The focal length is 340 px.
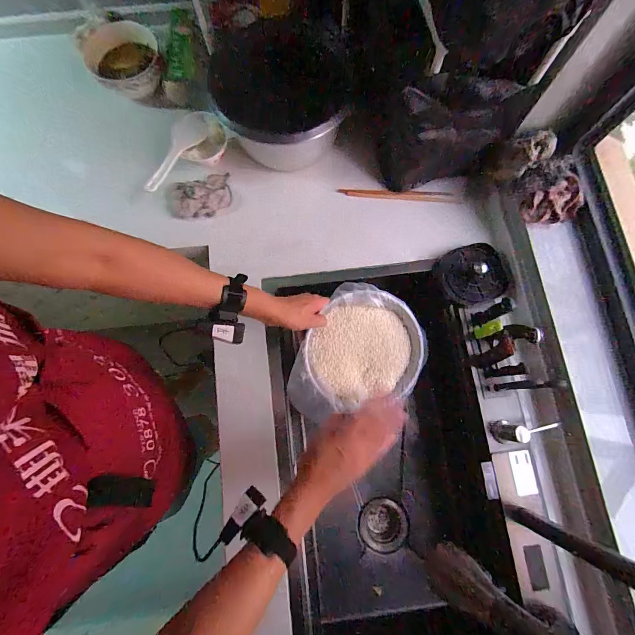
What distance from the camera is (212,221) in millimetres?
685

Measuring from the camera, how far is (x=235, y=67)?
0.699m

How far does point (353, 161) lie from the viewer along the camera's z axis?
688mm

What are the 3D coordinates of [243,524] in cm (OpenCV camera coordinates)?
(-9.5, 26.7, 43.4)

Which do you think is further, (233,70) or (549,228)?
(233,70)

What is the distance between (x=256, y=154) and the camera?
2.311ft

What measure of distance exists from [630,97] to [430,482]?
780 millimetres

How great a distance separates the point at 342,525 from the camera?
2.584 feet

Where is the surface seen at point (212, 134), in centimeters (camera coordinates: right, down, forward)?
(-20.9, -36.4, 66.7)

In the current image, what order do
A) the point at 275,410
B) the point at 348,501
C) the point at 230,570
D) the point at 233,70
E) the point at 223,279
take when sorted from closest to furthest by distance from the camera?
the point at 230,570 → the point at 223,279 → the point at 275,410 → the point at 233,70 → the point at 348,501

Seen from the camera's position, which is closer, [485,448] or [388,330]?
[388,330]

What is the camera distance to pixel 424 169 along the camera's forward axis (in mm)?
662

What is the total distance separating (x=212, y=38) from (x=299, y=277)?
49.4 centimetres

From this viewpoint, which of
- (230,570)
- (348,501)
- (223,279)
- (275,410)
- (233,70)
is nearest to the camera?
(230,570)

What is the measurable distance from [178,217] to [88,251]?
368mm

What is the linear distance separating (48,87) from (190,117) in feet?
1.224

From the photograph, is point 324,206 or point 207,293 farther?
point 324,206

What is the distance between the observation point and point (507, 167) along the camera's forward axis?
615mm

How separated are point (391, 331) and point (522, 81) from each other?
43.3cm

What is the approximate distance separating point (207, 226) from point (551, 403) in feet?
2.333

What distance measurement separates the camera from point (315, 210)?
0.710m

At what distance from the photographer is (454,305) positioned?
675 millimetres

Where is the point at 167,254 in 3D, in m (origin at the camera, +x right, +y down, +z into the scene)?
(-0.188, -0.079, 0.421)
